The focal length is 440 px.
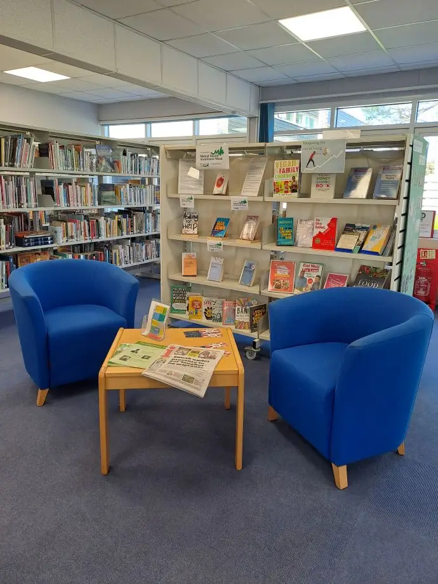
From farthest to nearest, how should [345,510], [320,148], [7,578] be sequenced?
[320,148] > [345,510] > [7,578]

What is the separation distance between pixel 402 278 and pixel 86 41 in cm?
352

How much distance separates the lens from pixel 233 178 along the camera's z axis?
12.4 feet

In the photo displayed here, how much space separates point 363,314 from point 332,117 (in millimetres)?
5293

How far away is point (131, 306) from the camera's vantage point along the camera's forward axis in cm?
317

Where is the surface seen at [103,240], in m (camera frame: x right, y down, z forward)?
(-1.52, -0.67, 5.81)

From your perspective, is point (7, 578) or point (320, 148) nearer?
point (7, 578)

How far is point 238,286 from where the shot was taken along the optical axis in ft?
12.2

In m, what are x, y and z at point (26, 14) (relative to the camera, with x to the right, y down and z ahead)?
(-1.55, -2.22, 3.54)

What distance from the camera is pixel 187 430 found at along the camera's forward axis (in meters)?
2.61

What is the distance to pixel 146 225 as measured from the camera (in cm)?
645

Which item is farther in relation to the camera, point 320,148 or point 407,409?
point 320,148

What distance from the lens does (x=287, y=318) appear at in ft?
8.44

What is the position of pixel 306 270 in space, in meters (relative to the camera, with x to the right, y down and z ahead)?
(0.70, -0.17, 3.51)

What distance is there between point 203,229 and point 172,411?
6.09 feet

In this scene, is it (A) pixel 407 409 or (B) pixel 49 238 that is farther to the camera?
(B) pixel 49 238

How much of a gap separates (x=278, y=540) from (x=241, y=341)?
7.62ft

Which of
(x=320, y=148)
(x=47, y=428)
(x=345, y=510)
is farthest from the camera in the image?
(x=320, y=148)

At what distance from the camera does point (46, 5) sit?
3.67 meters

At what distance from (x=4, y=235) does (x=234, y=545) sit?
149 inches

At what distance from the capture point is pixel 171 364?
2.26 meters

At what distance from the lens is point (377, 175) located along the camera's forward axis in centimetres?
311

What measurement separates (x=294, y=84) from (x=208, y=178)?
3.94 metres
